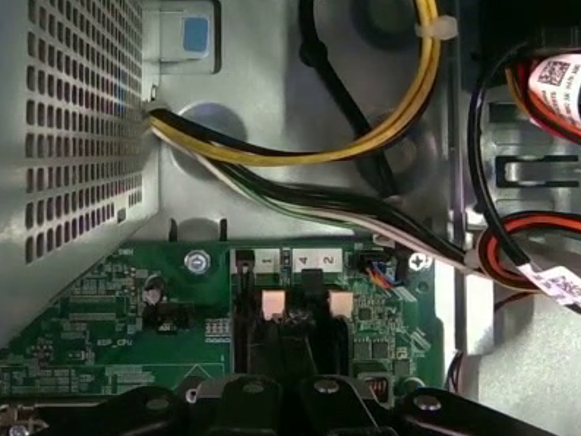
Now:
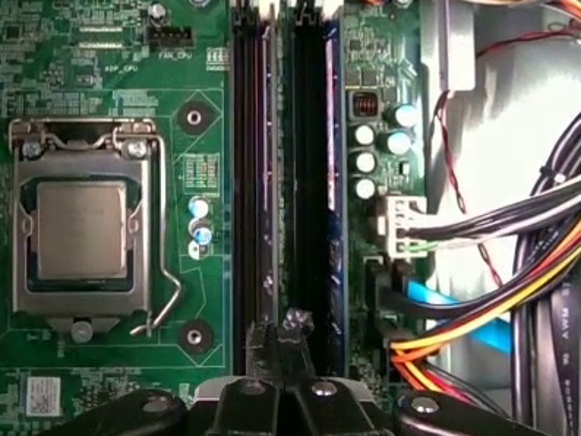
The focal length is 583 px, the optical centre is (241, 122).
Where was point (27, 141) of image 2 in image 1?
[13, 427]
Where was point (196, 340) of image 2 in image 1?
out of view
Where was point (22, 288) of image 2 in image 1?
out of view
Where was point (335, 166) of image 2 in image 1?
out of view
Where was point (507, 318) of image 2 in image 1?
out of view
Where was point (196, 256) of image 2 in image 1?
out of view
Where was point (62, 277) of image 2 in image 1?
out of view
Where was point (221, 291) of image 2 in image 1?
out of view
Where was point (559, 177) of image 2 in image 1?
out of view
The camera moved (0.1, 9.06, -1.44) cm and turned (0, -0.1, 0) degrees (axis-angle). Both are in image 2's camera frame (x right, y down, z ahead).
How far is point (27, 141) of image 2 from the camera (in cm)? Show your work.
In image 1: (13, 427)
Lens distortion: small
Corrected for the turn = (13, 427) rotated by (0, 0.1, 0) degrees = (14, 427)
Parallax in y = 427 − 141 = 286 px
Pixels from centre = 427 − 122 = 305 px
Depth = (focal length × move down − pixels from centre × move ahead) ÷ parallax = (583 × 9.06 − 305 × (-1.44)) ÷ 286 = (5281.98 − (-439.2)) ÷ 286 = 5721.18 ÷ 286 = 20.0 cm
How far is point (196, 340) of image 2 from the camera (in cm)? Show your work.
In image 1: out of view, so can't triangulate
Estimated depth ≈ 19.7 cm
